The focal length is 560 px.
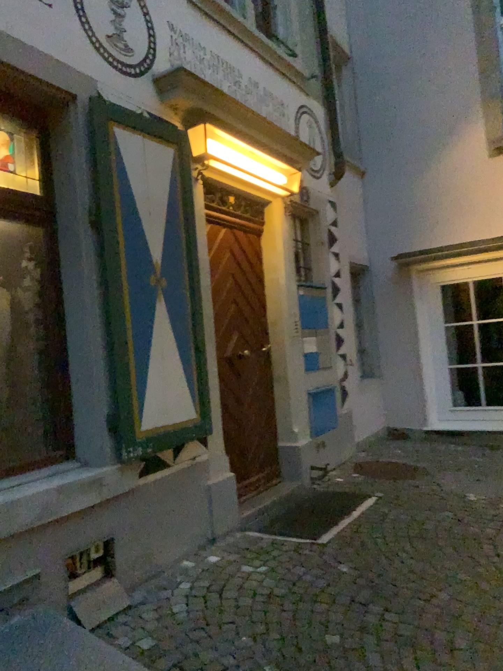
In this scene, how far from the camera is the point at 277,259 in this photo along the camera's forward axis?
15.9ft

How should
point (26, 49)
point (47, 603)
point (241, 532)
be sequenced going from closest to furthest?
point (47, 603) < point (26, 49) < point (241, 532)

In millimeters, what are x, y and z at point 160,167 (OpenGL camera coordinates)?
(-530, 939, -3262)

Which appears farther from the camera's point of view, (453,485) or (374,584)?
(453,485)

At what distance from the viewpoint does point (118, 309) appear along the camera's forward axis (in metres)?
2.93

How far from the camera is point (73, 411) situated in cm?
289

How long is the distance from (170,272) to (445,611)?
2.26 metres

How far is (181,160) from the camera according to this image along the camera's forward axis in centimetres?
341

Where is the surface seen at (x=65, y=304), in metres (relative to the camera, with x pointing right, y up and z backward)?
(-0.98, 0.13, -2.96)

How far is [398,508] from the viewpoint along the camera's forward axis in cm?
394

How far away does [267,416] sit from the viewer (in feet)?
15.4

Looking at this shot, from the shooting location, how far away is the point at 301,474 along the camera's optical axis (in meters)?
4.68

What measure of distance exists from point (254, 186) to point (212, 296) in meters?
1.04

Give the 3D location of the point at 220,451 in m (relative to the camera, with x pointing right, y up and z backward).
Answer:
(-0.20, -0.81, -3.69)

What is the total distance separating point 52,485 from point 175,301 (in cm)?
124

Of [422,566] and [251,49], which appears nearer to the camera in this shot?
[422,566]

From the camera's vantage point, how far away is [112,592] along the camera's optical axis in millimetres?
2775

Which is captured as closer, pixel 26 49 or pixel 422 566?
pixel 26 49

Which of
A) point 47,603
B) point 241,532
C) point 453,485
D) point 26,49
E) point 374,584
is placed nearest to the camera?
point 47,603

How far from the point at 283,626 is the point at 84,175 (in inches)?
94.8

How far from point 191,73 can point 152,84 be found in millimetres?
430

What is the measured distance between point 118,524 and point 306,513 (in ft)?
5.02

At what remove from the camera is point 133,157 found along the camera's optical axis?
311 cm
